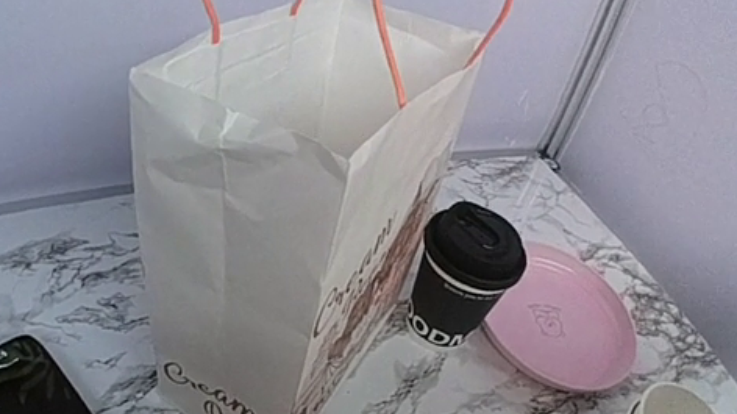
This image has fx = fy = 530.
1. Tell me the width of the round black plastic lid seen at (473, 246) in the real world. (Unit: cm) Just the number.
8.6
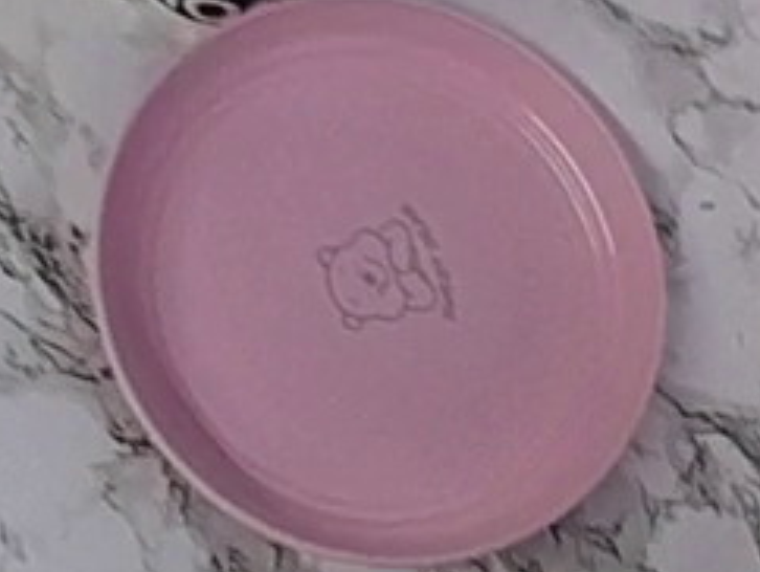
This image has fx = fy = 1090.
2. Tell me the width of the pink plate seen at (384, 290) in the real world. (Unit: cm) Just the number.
19.7
